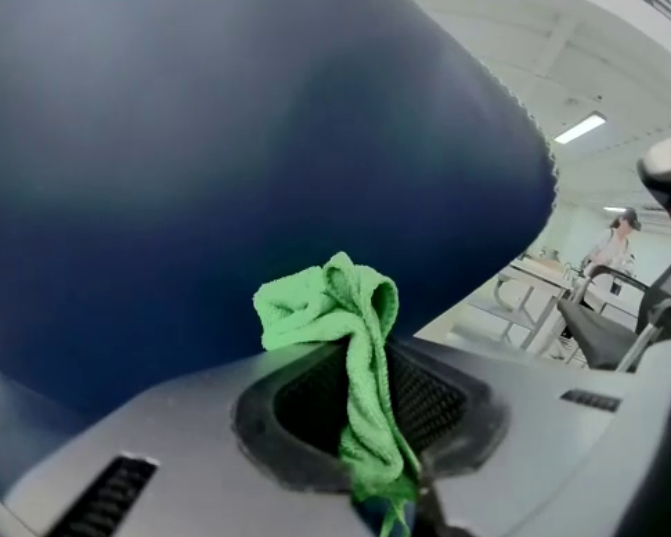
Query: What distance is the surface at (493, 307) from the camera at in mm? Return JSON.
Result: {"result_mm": 1142}
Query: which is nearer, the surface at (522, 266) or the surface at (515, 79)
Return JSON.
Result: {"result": "surface at (522, 266)"}
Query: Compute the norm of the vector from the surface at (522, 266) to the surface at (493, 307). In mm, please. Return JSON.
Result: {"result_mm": 351}
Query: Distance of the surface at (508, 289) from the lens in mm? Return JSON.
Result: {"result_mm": 1218}
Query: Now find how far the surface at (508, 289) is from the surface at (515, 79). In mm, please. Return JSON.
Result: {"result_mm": 2728}
